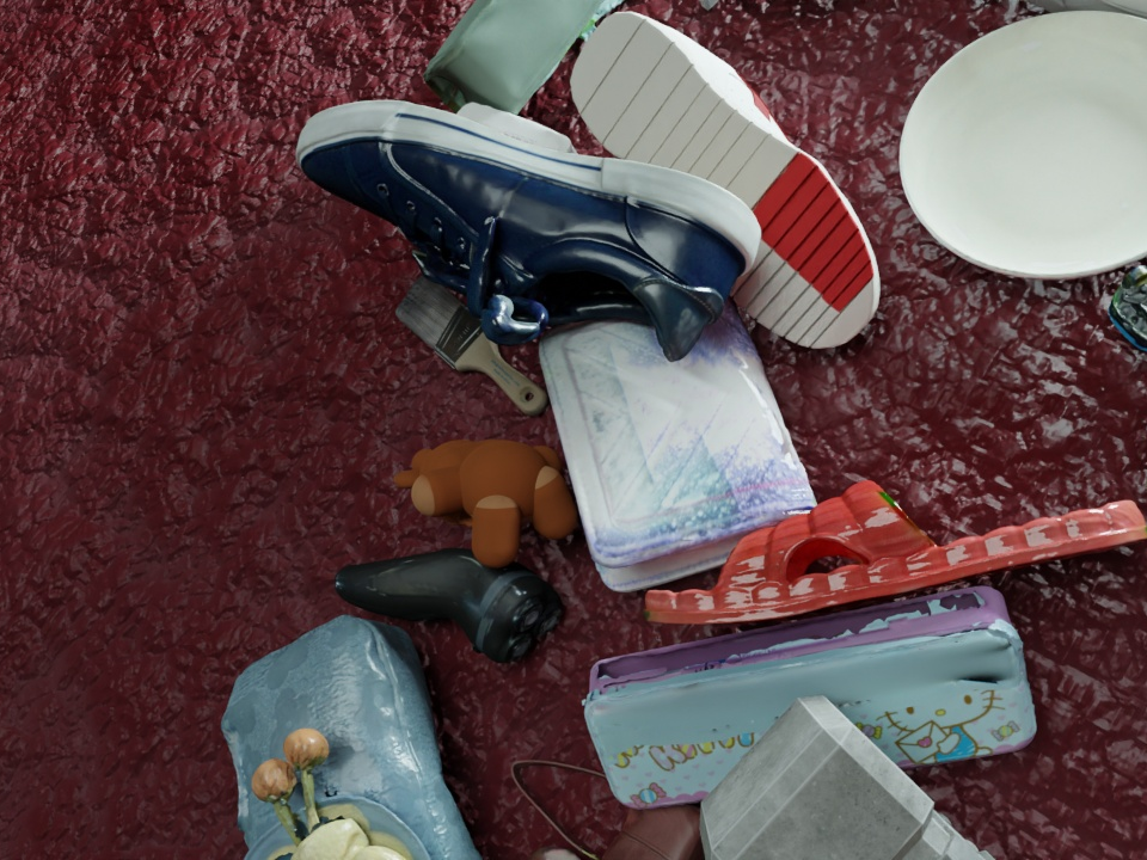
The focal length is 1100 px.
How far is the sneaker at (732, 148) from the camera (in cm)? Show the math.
Edges: (601, 23), (863, 330)
Physical size across the line of sight ≈ 24.8 cm
Size in pixels = √((863 - 601)² + (330 - 23)²) = 404 px
Distance from the camera = focal length × physical size / size in pixels = 1100 × 24.8 / 404 = 67.5 cm
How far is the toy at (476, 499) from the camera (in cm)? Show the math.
Edges: (396, 484), (567, 484)
Physical size across the line of sight ≈ 10.1 cm
Size in pixels = 567 - 396 = 171 px
Distance from the camera = focal length × physical size / size in pixels = 1100 × 10.1 / 171 = 65.0 cm
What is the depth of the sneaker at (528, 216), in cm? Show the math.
Edges: (297, 137), (737, 283)
Physical size across the line of sight ≈ 26.2 cm
Size in pixels = √((737 - 297)² + (283 - 137)²) = 464 px
Distance from the camera = focal length × physical size / size in pixels = 1100 × 26.2 / 464 = 62.1 cm
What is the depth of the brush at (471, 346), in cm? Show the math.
Edges: (408, 290), (542, 413)
Physical size across the line of sight ≈ 12.1 cm
Size in pixels = √((542 - 408)² + (413 - 290)²) = 182 px
Distance from the camera = focal length × physical size / size in pixels = 1100 × 12.1 / 182 = 73.1 cm
